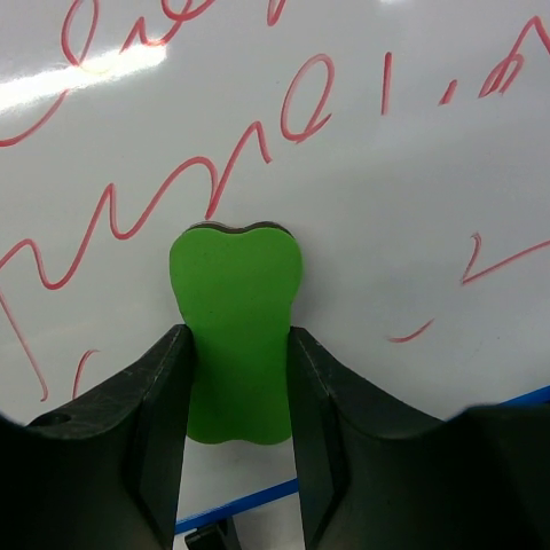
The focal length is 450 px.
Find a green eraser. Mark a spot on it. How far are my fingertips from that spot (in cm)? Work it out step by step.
Where the fingertips would meet: at (231, 330), depth ≈ 14.9 cm
Green eraser: at (236, 277), depth ≈ 13.6 cm
Forward = object depth - fingertip depth = 13.6 - 14.9 = -1.3 cm
Right of the fingertips ≈ 0.2 cm
Down from the fingertips ≈ -1.7 cm
Distance = √(forward² + right² + down²) = √((-1.3)² + 0.2² + (-1.7)²) = 2.1 cm
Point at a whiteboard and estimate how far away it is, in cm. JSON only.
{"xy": [422, 140], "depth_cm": 14.1}
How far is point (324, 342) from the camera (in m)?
0.166
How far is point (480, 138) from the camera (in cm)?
13.9
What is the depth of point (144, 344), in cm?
16.1
